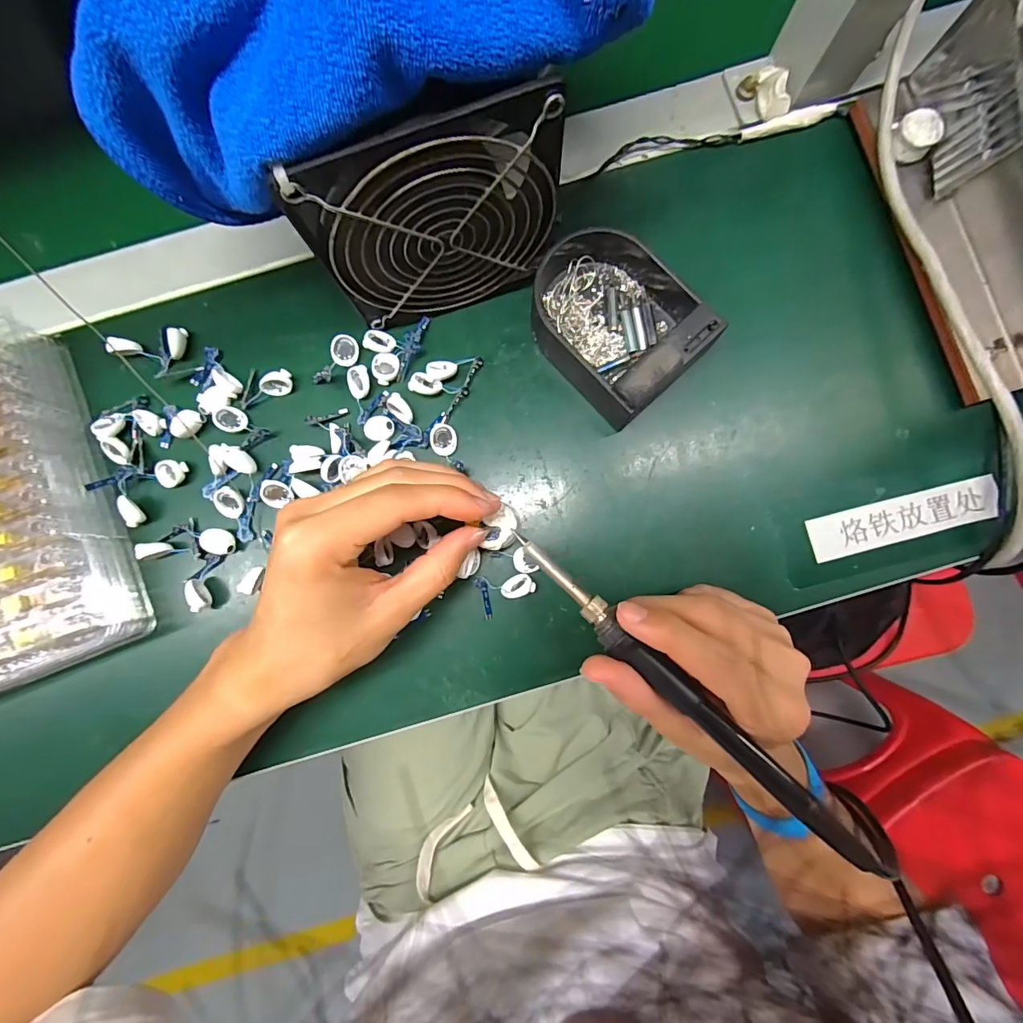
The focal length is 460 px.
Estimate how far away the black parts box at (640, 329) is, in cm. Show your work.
Opposite edges: (546, 252), (674, 381)
True span parallel to the image plane ≈ 10.5 cm
Span in the image = sqrt((674 - 546)^2 + (381 - 252)^2) = 182 px
Depth = focal length * true span / span in the image = 460 * 10.5 / 182 = 26.5 cm
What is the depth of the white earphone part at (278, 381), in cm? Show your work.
Opposite edges: (258, 383), (293, 383)
True span parallel to the image plane ≈ 2.1 cm
Span in the image = 293 - 258 = 35 px
Depth = focal length * true span / span in the image = 460 * 2.1 / 35 = 27.6 cm
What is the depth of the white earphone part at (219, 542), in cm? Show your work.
Opposite edges: (198, 542), (236, 542)
True span parallel to the image plane ≈ 2.3 cm
Span in the image = 236 - 198 = 38 px
Depth = focal length * true span / span in the image = 460 * 2.3 / 38 = 27.8 cm
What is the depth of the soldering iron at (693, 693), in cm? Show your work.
Opposite edges: (526, 557), (894, 857)
True span parallel to the image plane ≈ 21.9 cm
Span in the image = sqrt((894 - 526)^2 + (857 - 557)^2) = 475 px
Depth = focal length * true span / span in the image = 460 * 21.9 / 475 = 21.2 cm
